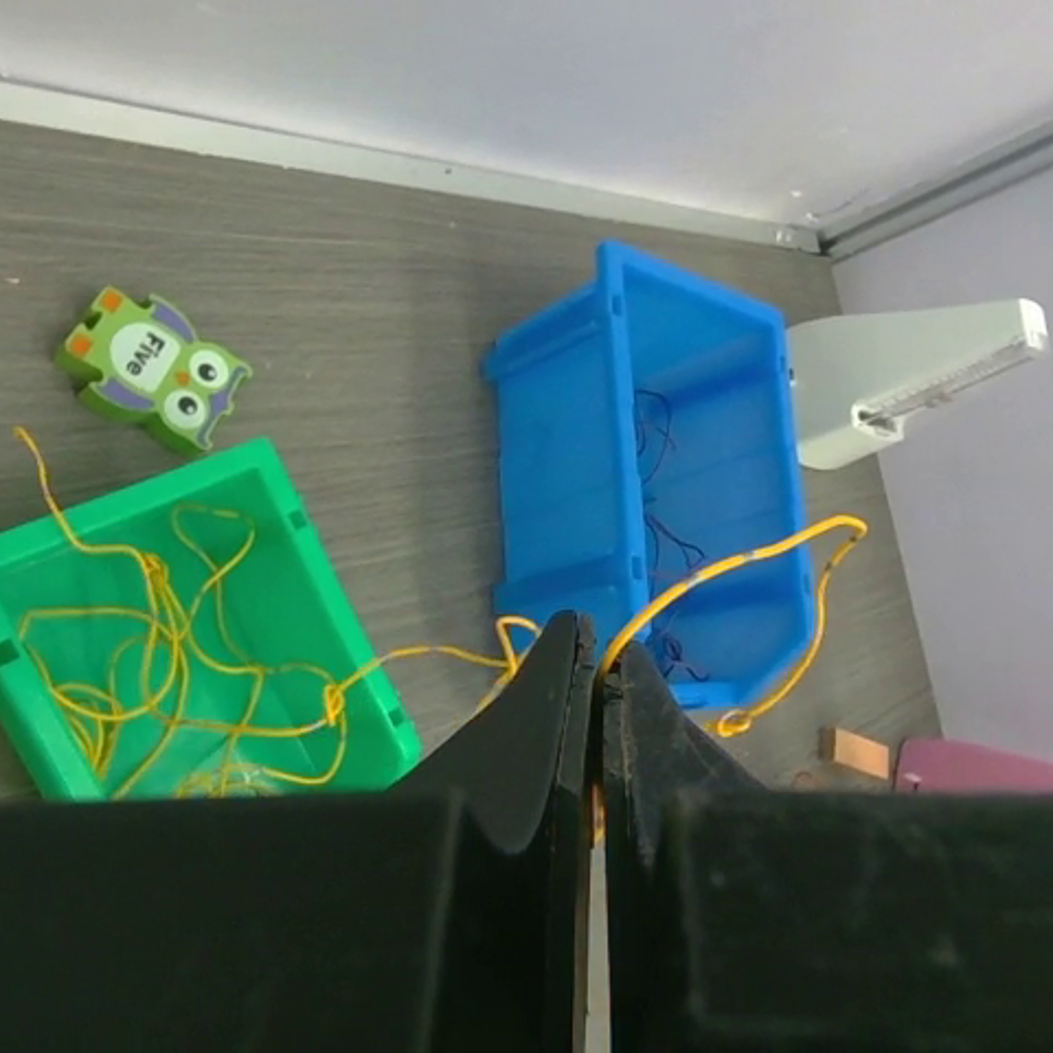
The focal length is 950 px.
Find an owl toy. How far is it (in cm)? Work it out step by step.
Position in the image: (161, 378)
Edges: (121, 421), (182, 317)
Span in the image = √((182 - 121)² + (421 - 317)²) = 121 px
Physical span ≈ 5.4 cm
Distance from the camera = focal length × physical span / span in the image = 950 × 5.4 / 121 = 42.4 cm
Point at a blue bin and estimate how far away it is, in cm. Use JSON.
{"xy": [619, 404], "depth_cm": 46.9}
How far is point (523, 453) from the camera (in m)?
0.533
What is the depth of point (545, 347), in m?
0.514
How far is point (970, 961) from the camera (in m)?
0.031
